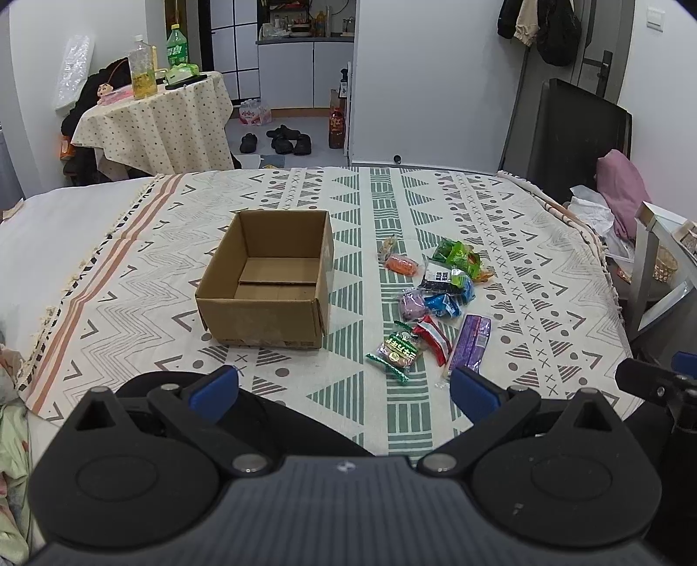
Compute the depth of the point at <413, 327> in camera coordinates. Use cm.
46.2 cm
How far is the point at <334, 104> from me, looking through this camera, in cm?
215.2 cm
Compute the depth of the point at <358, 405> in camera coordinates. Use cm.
38.1 cm
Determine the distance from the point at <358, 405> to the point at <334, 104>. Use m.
2.347 m
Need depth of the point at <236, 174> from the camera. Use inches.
32.6 in
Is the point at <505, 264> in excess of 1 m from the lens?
no
